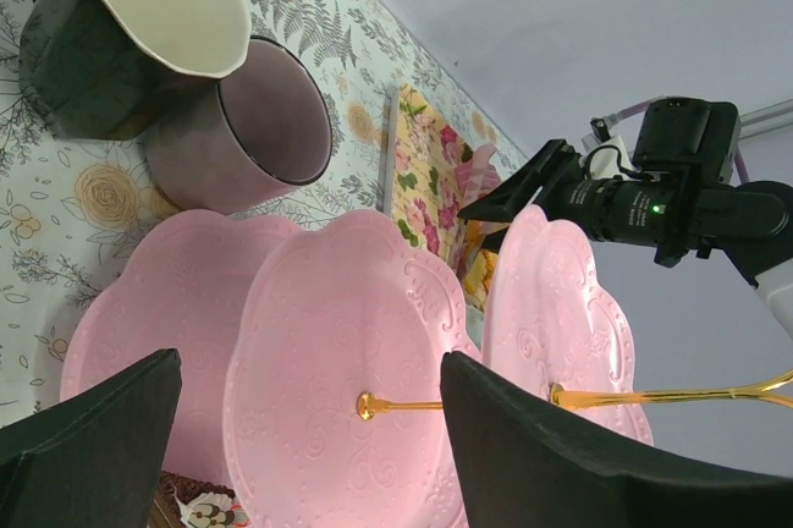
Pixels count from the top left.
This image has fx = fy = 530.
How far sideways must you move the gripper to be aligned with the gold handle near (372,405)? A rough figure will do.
My estimate is 3 cm to the right.
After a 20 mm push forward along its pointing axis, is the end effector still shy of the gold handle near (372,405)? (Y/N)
Y
